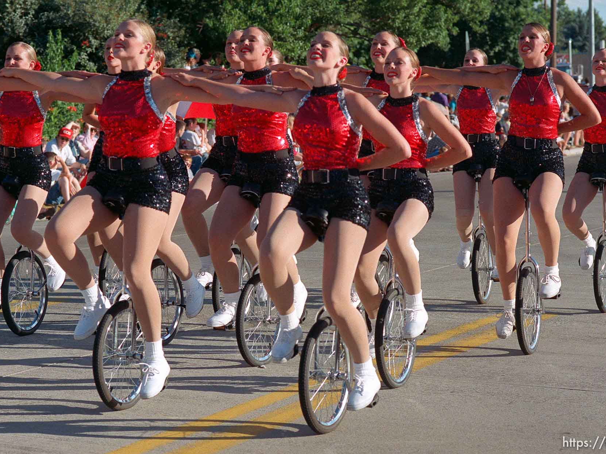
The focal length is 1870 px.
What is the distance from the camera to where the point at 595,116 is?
14336 mm

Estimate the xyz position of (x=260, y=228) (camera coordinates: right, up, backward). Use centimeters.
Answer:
(-30, -1, -1328)

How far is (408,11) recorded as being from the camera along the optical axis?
62270 mm

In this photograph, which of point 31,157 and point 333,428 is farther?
point 31,157

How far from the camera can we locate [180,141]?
3576cm

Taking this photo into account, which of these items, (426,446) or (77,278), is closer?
(426,446)

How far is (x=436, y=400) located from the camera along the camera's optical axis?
11240 millimetres

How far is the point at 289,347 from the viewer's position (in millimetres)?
11039

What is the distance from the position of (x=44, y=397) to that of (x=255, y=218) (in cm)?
778

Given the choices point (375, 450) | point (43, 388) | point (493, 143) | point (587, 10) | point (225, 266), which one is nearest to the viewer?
point (375, 450)

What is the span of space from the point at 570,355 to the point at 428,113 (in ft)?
7.81

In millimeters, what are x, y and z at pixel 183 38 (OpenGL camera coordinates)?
(-3494, 5502, -54762)

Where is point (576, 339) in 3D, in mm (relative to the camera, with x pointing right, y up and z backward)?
(2086, -860, -14266)

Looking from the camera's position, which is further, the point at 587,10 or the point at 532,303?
the point at 587,10

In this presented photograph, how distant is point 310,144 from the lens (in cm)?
1037

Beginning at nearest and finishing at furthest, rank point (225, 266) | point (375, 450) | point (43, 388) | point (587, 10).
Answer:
point (375, 450) → point (43, 388) → point (225, 266) → point (587, 10)

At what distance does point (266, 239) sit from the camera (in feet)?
33.1

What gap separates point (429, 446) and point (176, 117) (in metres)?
25.4

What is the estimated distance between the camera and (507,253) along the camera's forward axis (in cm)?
1385

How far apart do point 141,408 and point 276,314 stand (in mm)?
2507

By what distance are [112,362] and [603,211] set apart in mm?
6787

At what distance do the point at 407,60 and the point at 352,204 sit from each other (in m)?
2.12

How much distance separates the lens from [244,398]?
11337mm
